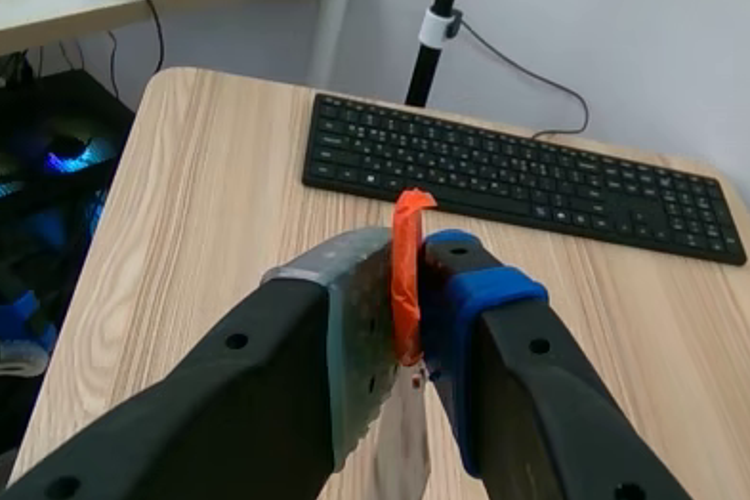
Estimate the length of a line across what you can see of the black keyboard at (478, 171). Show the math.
Actual span ≈ 40.9 cm
Edges: (309, 138), (734, 223)
Span in pixels = √((734 - 309)² + (223 - 138)²) = 433 px
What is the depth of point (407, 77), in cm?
101.1
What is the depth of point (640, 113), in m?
0.85
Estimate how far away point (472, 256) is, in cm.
11.6
